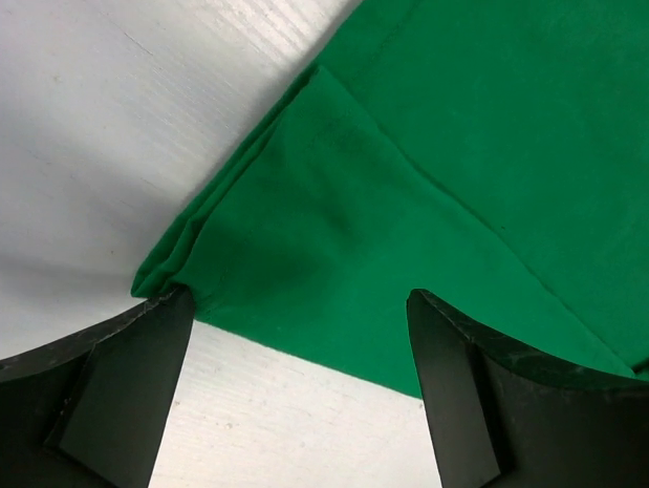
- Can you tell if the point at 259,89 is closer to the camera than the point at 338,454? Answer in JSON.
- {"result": true}
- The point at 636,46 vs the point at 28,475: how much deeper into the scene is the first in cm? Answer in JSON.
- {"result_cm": 10.5}
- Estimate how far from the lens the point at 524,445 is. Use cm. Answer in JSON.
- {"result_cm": 6.7}
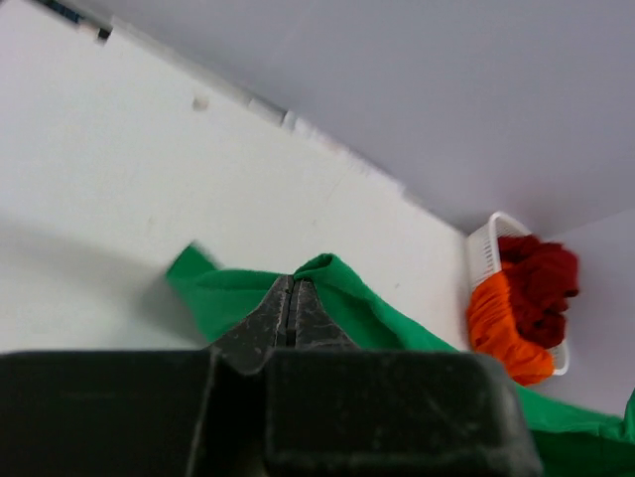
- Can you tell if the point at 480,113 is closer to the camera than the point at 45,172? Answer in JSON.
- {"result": false}
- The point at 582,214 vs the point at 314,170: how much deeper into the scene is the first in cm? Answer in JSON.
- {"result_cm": 17.6}
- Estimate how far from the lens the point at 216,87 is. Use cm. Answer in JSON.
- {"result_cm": 65.8}
